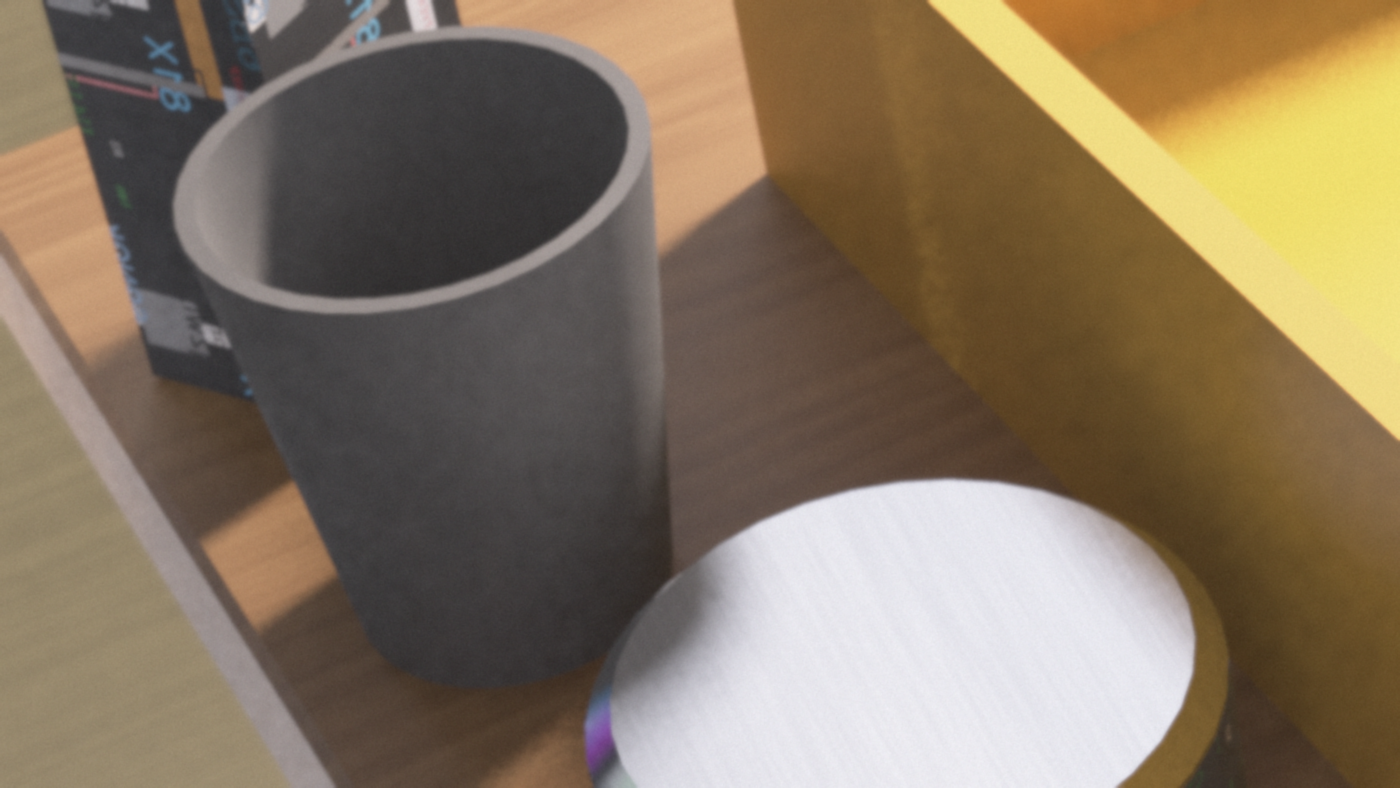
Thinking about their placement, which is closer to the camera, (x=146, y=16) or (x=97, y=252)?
(x=146, y=16)

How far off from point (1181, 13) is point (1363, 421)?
0.694 ft

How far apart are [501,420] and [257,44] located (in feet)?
0.264

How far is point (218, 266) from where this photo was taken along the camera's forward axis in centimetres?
68.6

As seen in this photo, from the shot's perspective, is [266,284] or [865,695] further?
[266,284]

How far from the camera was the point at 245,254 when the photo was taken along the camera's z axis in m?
0.715

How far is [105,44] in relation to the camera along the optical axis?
75.3 centimetres

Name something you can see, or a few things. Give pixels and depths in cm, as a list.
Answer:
- cup (472, 393): 68.3 cm

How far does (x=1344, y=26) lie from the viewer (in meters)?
0.814

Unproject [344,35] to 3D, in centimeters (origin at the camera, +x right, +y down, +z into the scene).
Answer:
(-5.3, -5.3, 75.2)

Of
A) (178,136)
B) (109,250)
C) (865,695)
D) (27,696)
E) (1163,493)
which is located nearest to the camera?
(865,695)

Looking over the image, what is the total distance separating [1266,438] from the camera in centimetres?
65.6

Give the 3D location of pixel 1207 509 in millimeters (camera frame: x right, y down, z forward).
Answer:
(69, 16, 687)

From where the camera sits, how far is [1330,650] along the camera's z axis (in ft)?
2.184

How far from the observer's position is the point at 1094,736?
0.642m

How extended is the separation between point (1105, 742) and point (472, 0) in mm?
270

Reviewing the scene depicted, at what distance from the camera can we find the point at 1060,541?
674 millimetres

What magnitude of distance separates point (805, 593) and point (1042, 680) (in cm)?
3.9
